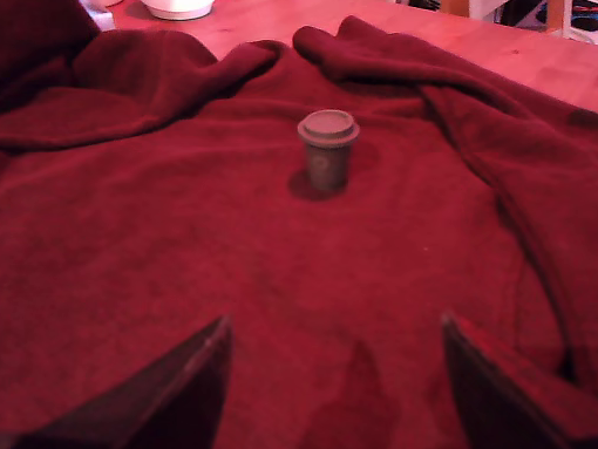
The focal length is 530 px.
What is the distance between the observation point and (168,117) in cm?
38.4

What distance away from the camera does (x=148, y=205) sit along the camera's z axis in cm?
31.0

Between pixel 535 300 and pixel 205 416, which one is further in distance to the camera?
pixel 535 300

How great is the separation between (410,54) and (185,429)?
0.399 meters

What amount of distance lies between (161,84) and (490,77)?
0.829 ft

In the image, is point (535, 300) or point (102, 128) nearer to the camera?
point (535, 300)

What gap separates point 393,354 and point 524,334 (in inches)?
2.30

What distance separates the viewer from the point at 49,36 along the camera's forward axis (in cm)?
37.5

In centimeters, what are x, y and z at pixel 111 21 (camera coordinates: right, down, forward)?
(-15.3, -16.6, 43.6)

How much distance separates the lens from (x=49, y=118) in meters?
0.377

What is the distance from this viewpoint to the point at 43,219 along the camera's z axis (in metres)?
0.300

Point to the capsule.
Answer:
[328, 149]

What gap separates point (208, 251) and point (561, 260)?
6.85 inches

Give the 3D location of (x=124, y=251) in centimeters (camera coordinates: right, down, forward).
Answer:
(-9.0, 1.4, 27.9)

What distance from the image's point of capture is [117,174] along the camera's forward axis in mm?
336

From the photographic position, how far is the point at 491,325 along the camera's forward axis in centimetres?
23.4

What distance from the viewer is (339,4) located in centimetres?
63.6

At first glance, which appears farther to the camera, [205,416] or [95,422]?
[205,416]
